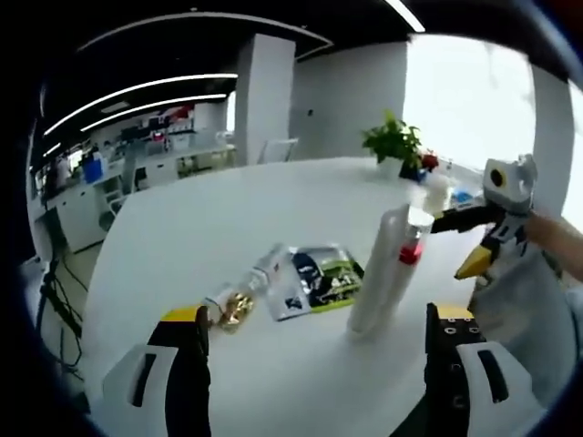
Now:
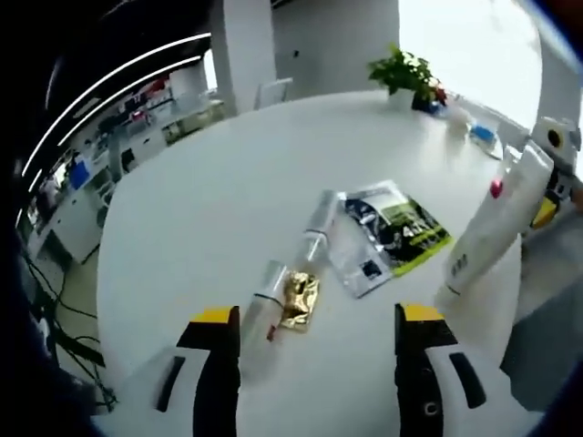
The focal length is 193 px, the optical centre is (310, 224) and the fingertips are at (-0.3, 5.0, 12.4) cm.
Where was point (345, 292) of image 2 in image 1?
[269, 315]
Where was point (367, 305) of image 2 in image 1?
[282, 326]
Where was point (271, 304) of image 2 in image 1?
[216, 309]
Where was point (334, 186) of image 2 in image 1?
[292, 240]
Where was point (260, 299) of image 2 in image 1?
[210, 303]
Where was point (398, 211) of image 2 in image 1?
[335, 266]
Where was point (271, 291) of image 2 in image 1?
[217, 301]
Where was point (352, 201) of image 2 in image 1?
[299, 254]
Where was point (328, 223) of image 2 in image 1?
[272, 266]
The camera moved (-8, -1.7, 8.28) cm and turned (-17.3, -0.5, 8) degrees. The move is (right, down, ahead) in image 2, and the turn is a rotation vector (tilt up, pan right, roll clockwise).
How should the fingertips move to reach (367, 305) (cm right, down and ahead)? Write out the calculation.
In image 1: (282, 326)
Lens distortion: too large to triangulate
Estimated depth: about 18.2 cm
Right of the camera: about 5.9 cm
Down from the camera: about 8.4 cm
From the fingertips = (right, down, depth) - fingertips = (5.9, 8.4, 18.2) - (-0.3, 5.0, 12.4) = (6.2, 3.4, 5.8) cm
Would the fingertips close on that exact spot? no
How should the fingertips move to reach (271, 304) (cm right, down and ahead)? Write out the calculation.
In image 1: (216, 309)
Lens distortion: too large to triangulate
Estimated depth: about 16.2 cm
Right of the camera: about -3.5 cm
Down from the camera: about 7.2 cm
From the fingertips = (right, down, depth) - fingertips = (-3.5, 7.2, 16.2) - (-0.3, 5.0, 12.4) = (-3.2, 2.2, 3.8) cm
Would the fingertips close on that exact spot? no
